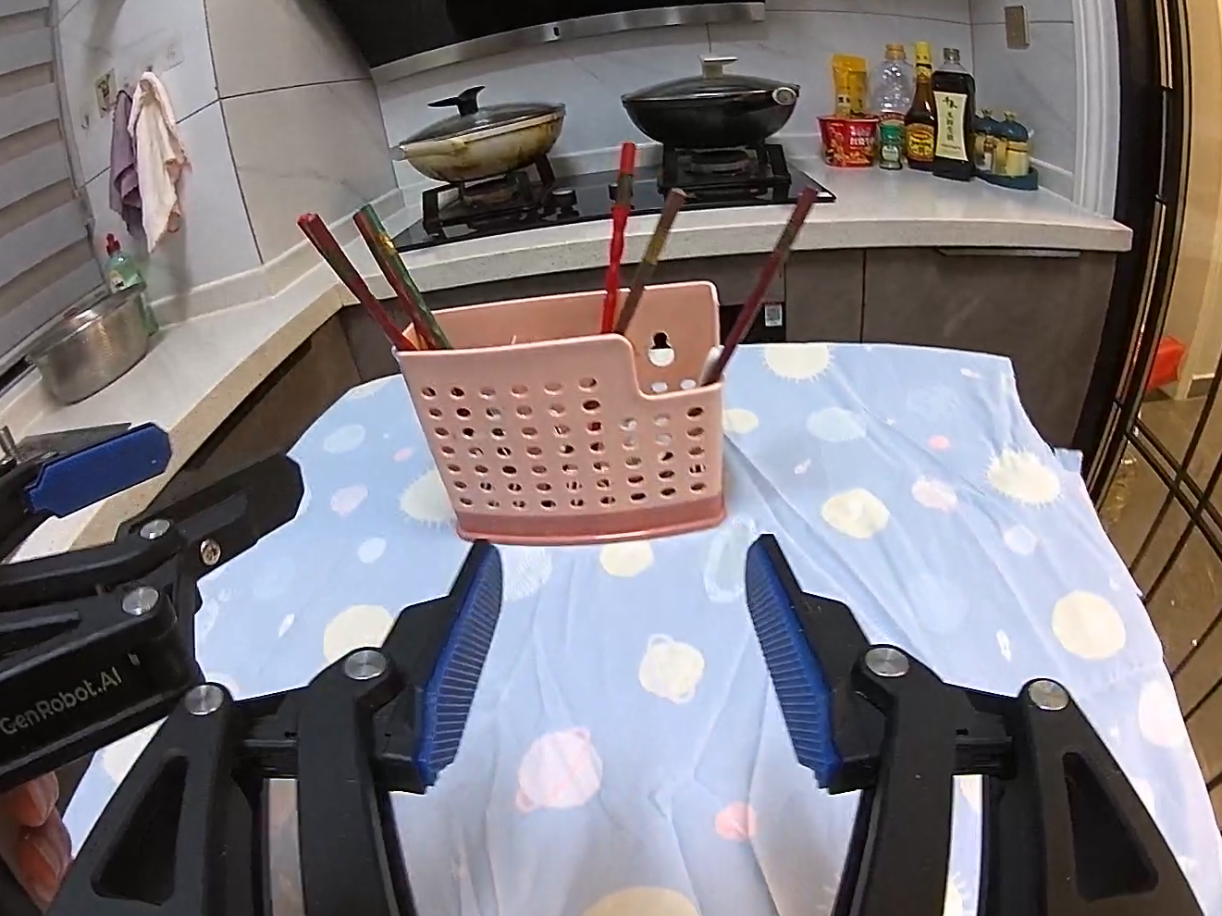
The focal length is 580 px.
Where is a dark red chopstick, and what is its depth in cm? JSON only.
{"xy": [807, 196], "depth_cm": 26.5}
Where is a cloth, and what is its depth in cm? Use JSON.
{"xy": [627, 826], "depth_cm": 20.9}
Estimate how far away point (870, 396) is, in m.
0.462
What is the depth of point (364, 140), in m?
1.114
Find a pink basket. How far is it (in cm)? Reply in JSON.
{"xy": [550, 446], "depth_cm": 33.2}
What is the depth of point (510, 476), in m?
0.348
